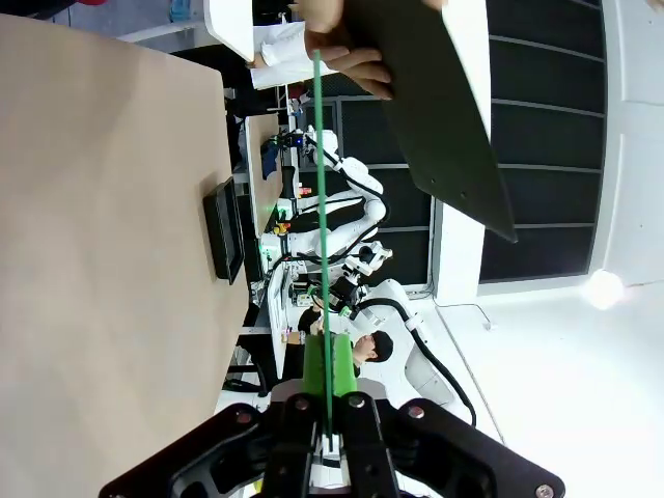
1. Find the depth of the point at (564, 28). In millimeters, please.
I'd say 3869 millimeters.
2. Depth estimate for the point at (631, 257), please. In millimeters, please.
4303 millimeters from the camera.
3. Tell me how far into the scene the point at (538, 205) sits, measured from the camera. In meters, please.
I'd say 4.945 meters.
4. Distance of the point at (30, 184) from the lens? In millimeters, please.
The point at (30, 184) sits about 209 millimeters away.
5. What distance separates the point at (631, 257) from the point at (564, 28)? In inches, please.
About 136.3 inches apart.
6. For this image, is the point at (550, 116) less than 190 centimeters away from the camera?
No
